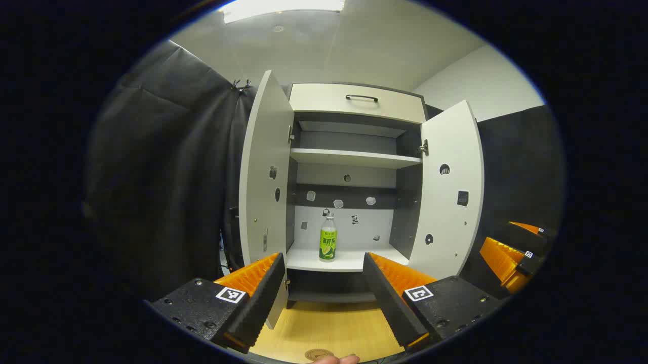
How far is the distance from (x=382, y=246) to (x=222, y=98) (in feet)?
4.124

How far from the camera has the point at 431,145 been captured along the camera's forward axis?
0.440m

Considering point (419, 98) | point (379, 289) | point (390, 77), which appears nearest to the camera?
point (379, 289)

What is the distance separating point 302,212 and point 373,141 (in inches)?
21.21

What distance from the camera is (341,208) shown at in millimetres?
757

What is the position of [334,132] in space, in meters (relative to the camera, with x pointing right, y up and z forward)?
(0.058, 0.300, 0.768)

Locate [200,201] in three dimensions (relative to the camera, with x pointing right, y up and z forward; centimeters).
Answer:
(-58.9, -9.3, 61.2)

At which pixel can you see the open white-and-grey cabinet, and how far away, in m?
(354, 101), 0.496 m

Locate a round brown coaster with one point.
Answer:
(319,354)

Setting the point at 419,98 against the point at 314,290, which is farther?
the point at 314,290

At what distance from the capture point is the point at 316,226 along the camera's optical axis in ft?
2.482

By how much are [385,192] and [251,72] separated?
1.736 meters

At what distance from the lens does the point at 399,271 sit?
0.327 ft

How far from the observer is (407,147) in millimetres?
623

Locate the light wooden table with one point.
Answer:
[324,328]

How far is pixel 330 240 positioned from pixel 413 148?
526 millimetres

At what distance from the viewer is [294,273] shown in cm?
69.3

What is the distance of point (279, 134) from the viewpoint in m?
0.386

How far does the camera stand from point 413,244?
49.6cm

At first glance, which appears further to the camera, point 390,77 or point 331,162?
point 390,77
